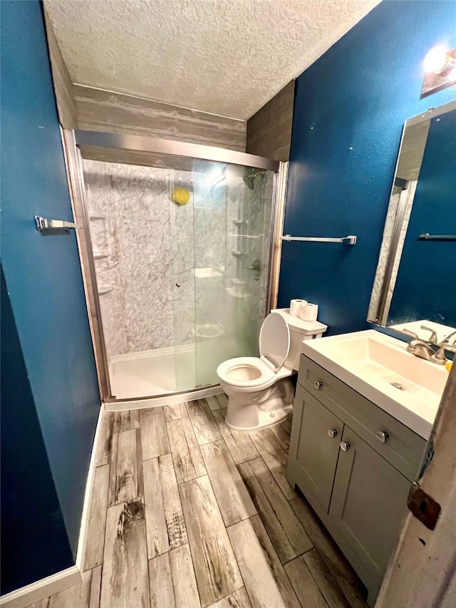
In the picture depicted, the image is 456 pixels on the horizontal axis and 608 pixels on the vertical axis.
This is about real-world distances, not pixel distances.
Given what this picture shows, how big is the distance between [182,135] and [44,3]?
111 cm

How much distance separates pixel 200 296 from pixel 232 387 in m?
0.90

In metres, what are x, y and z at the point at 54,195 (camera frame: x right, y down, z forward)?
(-0.86, -0.54, 1.20)

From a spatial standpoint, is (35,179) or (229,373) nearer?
(35,179)

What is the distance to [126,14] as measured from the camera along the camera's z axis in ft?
4.10

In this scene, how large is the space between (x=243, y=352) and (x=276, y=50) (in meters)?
2.24

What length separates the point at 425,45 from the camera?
1048 millimetres

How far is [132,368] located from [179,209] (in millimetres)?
1705

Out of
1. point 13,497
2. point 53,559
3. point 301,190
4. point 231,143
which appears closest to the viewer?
point 13,497

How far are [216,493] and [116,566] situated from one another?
52 centimetres

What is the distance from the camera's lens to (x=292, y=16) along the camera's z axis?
124 cm

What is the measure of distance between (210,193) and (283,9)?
109cm

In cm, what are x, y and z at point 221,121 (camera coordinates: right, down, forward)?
(-6, -173, 228)

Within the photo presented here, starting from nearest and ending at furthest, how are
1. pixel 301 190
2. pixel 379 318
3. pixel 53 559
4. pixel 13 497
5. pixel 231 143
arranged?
pixel 13 497 < pixel 53 559 < pixel 379 318 < pixel 301 190 < pixel 231 143

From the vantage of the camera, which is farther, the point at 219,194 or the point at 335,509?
the point at 219,194

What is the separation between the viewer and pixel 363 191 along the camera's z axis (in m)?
1.35

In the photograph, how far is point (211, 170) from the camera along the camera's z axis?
6.35 feet

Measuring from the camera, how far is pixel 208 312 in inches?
88.2

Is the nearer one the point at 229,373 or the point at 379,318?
the point at 379,318

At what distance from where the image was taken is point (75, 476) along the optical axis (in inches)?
43.6

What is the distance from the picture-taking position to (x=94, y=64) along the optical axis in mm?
1612

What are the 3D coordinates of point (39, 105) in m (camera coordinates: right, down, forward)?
(-0.82, -0.87, 1.05)

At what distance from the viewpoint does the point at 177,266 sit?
103 inches
